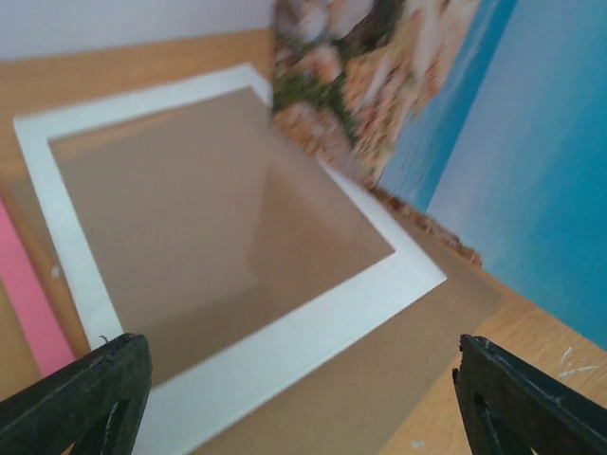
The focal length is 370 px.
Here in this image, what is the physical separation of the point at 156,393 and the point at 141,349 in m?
0.212

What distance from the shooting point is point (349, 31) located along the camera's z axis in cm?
28.6

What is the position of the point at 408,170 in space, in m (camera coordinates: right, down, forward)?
(0.091, -0.046, 0.313)

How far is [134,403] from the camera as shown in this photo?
8.7cm

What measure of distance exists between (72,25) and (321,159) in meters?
0.389

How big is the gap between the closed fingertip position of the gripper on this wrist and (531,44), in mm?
220

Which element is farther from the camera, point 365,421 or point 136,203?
point 136,203

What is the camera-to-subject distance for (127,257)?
0.332m

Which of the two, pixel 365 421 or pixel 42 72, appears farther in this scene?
pixel 42 72

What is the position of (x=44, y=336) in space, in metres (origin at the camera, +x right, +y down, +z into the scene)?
(-0.188, 0.082, 0.270)

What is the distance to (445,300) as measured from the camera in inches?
13.80

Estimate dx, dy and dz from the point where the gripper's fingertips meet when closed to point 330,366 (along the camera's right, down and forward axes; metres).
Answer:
(0.024, 0.081, 0.205)

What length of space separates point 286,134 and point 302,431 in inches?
11.47

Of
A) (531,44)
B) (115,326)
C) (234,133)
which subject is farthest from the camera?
(234,133)

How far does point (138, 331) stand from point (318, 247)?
0.175m

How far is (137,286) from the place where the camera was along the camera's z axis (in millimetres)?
317

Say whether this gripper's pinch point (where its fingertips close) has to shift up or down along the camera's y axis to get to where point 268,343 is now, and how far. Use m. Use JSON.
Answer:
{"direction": "down", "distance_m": 0.064}

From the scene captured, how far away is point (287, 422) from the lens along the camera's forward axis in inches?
10.72

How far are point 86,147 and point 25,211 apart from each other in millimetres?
97

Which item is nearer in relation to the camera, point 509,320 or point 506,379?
point 506,379

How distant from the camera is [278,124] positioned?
0.414 metres

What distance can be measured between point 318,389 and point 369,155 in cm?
20.1

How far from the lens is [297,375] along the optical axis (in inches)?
11.51

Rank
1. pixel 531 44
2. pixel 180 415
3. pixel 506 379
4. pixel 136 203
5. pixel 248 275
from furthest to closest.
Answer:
1. pixel 136 203
2. pixel 248 275
3. pixel 180 415
4. pixel 531 44
5. pixel 506 379

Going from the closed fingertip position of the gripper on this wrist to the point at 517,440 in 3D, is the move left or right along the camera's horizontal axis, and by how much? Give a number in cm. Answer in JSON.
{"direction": "right", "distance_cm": 4.4}

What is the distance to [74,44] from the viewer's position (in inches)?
19.91

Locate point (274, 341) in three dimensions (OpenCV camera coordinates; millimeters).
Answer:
(-21, 96, 306)
